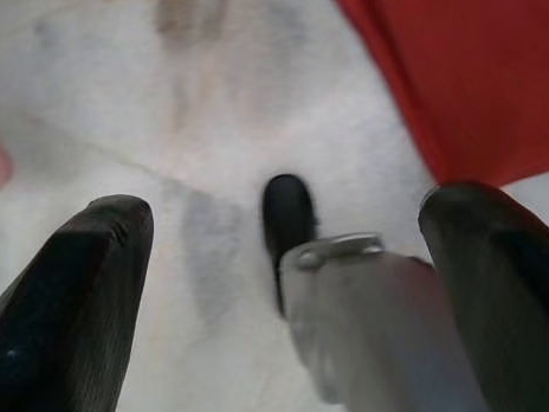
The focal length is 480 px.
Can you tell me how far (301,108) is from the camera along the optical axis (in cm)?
61.3

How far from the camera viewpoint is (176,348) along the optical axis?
632 mm

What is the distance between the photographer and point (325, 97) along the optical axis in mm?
611

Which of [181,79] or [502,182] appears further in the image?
[181,79]

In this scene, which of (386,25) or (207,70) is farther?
(207,70)

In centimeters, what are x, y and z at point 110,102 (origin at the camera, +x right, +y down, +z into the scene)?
(-21.6, -13.6, 61.6)

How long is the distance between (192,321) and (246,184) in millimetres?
193

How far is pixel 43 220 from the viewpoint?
62.5 centimetres

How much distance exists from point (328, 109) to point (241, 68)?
124 millimetres

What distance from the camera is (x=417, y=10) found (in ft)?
1.639

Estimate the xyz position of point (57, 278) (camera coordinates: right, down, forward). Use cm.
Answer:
(-2.9, 1.0, 6.3)

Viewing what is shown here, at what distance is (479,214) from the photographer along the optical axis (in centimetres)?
8.4

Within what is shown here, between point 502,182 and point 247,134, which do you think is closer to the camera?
point 502,182

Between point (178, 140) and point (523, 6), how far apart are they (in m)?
0.408

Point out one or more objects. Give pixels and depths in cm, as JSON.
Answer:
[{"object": "pillow", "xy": [502, 27], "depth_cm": 42.5}]

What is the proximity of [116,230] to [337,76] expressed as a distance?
1.868ft

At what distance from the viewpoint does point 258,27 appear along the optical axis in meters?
0.608

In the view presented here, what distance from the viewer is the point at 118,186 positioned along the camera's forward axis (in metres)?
0.621
